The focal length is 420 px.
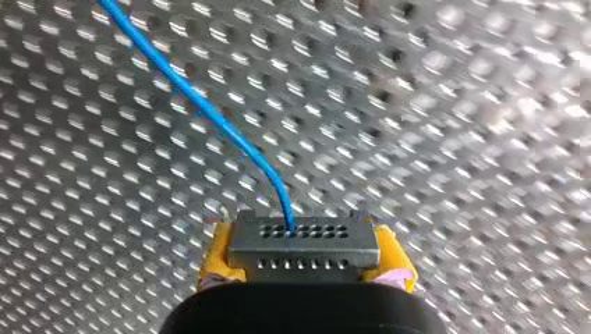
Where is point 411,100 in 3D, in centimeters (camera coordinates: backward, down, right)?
(-20.1, -3.7, 5.5)

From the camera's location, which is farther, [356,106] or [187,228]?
[187,228]

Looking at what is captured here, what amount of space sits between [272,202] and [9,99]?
0.524 feet

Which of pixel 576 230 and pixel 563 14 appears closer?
pixel 563 14

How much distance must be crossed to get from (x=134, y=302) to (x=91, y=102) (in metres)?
0.15

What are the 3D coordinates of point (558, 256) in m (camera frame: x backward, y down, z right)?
(-0.228, 0.042, 0.141)

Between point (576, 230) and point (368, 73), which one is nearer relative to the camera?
point (368, 73)

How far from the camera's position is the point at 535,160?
205mm

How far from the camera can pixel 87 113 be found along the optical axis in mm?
233

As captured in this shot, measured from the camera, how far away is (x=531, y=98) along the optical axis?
7.54 inches

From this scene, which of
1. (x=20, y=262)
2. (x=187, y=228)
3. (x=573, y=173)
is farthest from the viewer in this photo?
(x=20, y=262)

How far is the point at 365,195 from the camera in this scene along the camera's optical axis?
22.9 cm

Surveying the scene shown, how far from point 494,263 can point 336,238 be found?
156 mm

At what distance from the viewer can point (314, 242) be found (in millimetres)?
119

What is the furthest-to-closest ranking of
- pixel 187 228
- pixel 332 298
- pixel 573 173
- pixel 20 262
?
pixel 20 262 > pixel 187 228 > pixel 573 173 > pixel 332 298

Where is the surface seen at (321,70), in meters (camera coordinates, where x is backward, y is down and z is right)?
(-0.201, -0.052, 0.012)

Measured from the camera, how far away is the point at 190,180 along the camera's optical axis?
243mm

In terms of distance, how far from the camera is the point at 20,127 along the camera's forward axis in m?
0.24

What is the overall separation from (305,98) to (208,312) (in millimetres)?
149

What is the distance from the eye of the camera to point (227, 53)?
205 millimetres

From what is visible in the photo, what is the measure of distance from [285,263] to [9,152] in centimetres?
22.4

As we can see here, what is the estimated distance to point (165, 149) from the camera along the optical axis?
23.8 cm

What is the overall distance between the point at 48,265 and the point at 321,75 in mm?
237
